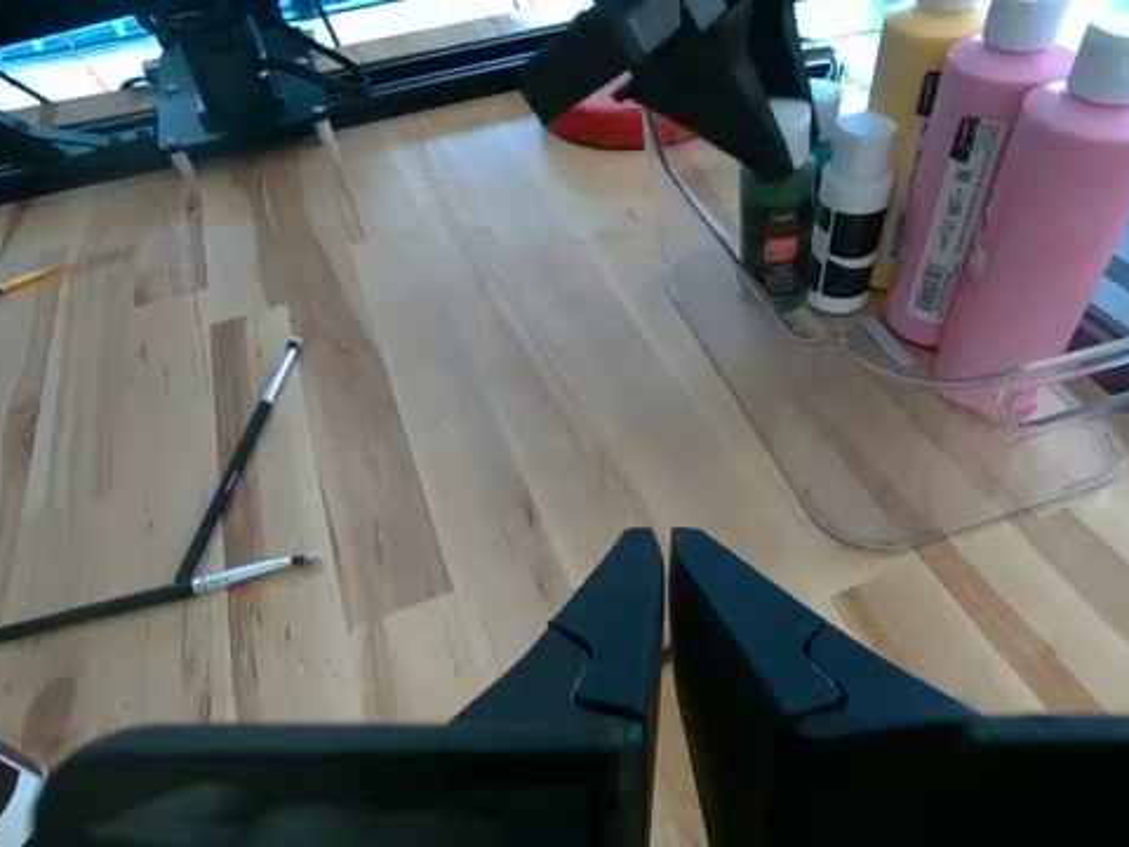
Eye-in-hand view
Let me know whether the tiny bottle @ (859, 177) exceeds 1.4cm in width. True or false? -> True
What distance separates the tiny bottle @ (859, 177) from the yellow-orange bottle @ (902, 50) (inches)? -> About 2.2in
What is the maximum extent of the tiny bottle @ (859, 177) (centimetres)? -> About 10.2cm
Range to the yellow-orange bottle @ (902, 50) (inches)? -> About 13.4in
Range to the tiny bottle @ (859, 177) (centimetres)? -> About 35.9cm
